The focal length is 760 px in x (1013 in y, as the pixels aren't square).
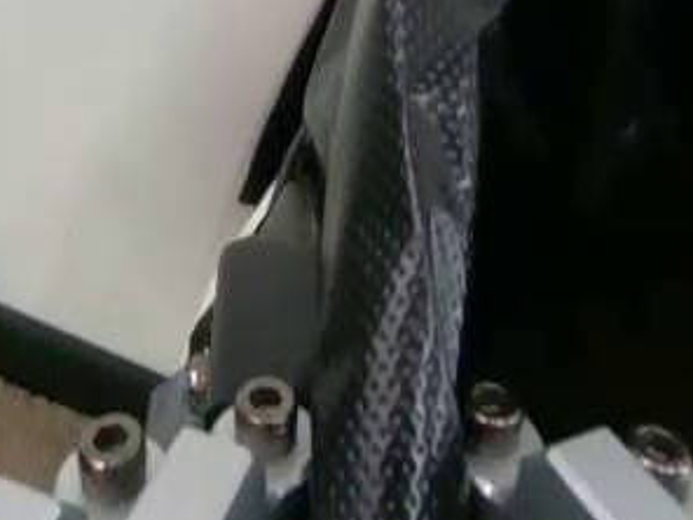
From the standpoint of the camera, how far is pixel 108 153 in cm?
44.1

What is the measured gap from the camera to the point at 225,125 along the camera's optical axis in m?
0.443

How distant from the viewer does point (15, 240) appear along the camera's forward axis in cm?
46.2

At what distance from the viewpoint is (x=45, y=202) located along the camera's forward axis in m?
0.451

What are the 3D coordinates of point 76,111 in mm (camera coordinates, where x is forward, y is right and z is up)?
(422, -157, 64)

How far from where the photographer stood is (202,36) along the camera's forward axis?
1.350 ft

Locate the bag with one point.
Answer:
(401, 315)

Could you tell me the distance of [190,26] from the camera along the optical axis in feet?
1.335

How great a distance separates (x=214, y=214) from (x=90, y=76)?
10.5 centimetres

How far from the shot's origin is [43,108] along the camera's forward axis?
16.47 inches

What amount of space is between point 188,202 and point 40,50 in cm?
11.4

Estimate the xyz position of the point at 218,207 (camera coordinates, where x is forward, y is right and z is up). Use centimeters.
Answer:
(47.5, -8.2, 2.5)

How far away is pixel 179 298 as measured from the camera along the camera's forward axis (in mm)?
511
